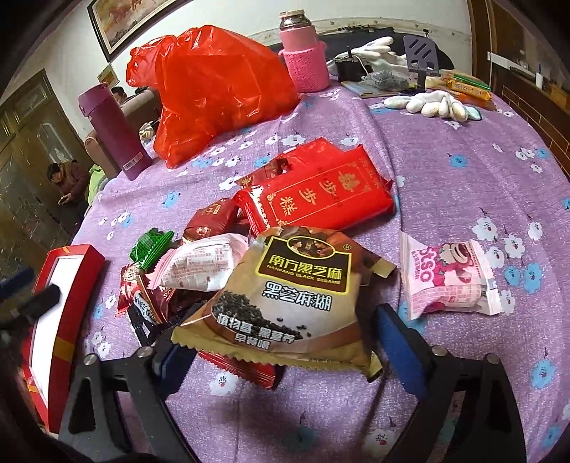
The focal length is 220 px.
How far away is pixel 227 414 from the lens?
0.10 meters

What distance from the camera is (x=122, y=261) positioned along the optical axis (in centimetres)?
20.3

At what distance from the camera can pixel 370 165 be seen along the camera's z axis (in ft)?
0.47

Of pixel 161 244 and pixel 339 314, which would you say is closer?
pixel 339 314

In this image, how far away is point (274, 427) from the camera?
0.295ft

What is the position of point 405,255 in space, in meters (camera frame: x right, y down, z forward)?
(0.071, 0.007, 0.123)

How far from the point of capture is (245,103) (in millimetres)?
274

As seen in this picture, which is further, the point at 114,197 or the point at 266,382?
the point at 114,197

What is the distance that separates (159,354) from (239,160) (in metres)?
0.23

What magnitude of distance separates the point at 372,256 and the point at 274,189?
0.08 metres

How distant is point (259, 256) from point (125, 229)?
258 millimetres

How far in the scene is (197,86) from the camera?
9.39 inches

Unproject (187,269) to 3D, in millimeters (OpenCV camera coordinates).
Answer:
(-60, 14, 117)

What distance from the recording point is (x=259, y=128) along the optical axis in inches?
11.26

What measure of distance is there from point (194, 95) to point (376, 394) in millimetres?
386

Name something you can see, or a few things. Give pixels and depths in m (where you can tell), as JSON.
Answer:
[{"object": "pink flask", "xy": [303, 53]}, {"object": "tan black-sesame bag", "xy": [296, 296], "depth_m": 0.085}, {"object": "green packet", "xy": [151, 246], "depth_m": 0.174}, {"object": "white-pink packet", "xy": [207, 265], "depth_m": 0.120}, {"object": "large red packet", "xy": [317, 196], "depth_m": 0.145}, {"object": "pink strawberry packet", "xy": [452, 281], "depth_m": 0.093}]

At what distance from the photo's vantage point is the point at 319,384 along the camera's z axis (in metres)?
0.10

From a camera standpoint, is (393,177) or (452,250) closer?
(452,250)
